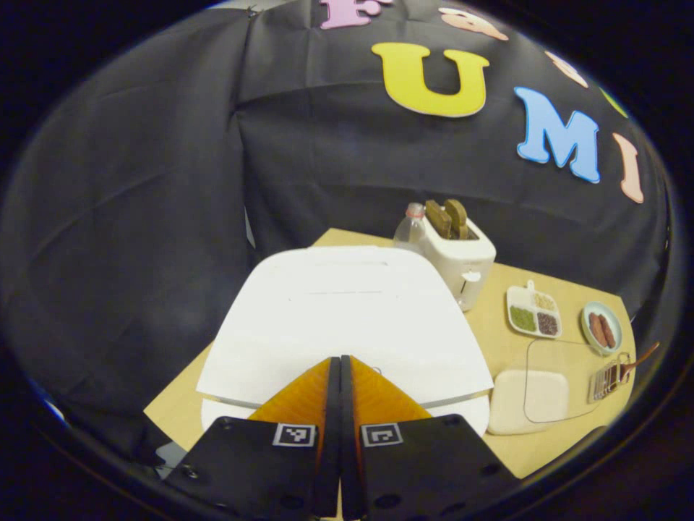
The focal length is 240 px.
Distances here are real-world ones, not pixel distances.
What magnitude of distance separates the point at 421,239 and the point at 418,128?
0.426 meters

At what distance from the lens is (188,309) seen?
0.701m

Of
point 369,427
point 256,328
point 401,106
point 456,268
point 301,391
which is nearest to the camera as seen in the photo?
point 369,427

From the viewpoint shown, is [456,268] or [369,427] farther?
[456,268]

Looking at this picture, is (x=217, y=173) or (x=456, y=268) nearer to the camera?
(x=456, y=268)

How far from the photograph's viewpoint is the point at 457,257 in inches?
15.52

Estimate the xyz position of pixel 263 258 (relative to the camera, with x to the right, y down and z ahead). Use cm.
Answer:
(-39.1, -1.0, 103.2)

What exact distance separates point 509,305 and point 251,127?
1.061 metres

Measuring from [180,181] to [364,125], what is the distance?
2.075 ft

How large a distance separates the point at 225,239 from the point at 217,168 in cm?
31.7

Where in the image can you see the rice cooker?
(345,325)

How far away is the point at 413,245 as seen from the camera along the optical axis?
457mm

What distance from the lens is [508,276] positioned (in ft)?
1.919

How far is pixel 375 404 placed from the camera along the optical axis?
0.301 ft

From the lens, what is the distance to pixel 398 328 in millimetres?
212

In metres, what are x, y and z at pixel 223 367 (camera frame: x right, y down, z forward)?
(-0.105, 0.105, 0.157)

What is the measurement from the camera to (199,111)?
51.4cm

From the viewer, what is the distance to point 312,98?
1.916 feet
